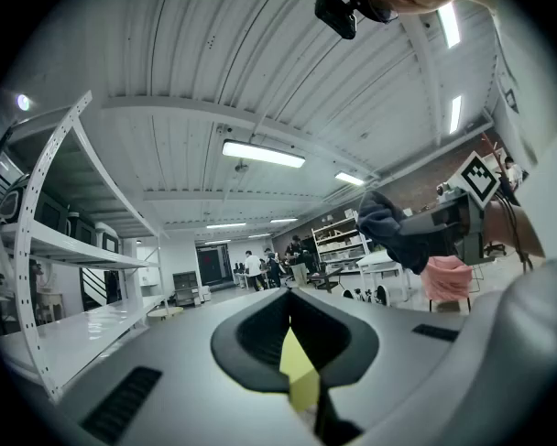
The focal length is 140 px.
The camera is separated from the surface at (191, 111) by 98 centimeters.
The surface at (189, 299) has a depth from the camera of 419 centimeters.
The distance between the lens and the surface at (333, 184) is 394 centimeters.
Between the surface at (359, 153) and the surface at (349, 276), the one that comes first in depth is the surface at (359, 153).
